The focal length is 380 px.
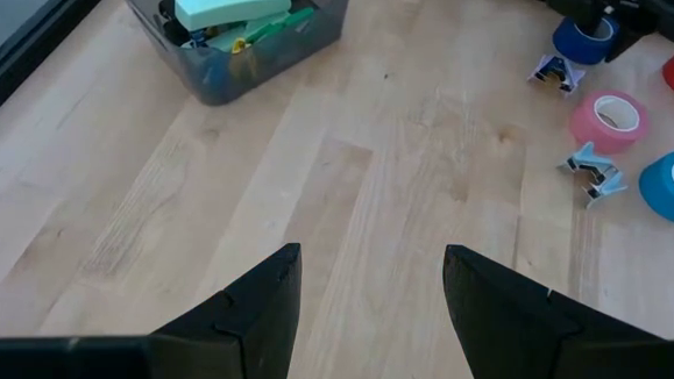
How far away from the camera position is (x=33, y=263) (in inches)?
11.40

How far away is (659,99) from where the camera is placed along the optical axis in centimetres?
40.2

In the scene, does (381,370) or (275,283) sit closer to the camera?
(275,283)

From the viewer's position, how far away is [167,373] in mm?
39

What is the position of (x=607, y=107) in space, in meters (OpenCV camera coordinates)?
(0.263, -0.080, 0.366)

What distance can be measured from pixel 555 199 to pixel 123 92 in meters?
0.421

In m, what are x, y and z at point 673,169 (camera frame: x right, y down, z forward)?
(0.299, -0.018, 0.333)

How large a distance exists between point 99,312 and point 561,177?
16.02 inches

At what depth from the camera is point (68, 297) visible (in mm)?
280

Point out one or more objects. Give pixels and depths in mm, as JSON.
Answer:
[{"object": "pale green stapler", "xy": [233, 5], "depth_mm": 353}]

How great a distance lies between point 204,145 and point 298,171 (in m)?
0.091

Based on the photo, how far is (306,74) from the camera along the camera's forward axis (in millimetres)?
389

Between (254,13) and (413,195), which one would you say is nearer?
(413,195)

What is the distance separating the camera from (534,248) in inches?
12.54

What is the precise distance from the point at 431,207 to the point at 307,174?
0.112 metres

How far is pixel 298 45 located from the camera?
1.239ft

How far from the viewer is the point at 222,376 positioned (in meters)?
0.052

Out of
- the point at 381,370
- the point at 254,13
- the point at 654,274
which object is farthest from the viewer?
the point at 254,13
